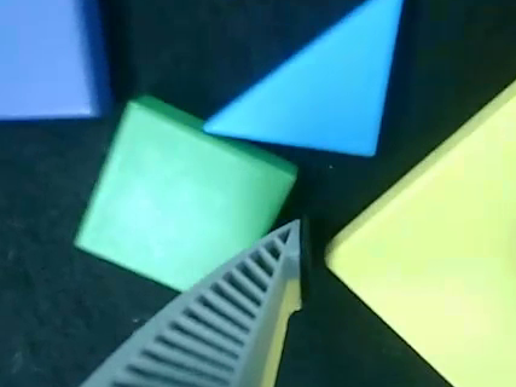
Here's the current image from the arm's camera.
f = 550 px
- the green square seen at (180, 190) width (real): 3.3 cm
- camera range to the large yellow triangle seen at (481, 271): 11.2 cm
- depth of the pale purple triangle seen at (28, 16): 10.0 cm
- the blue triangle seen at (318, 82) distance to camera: 10.2 cm
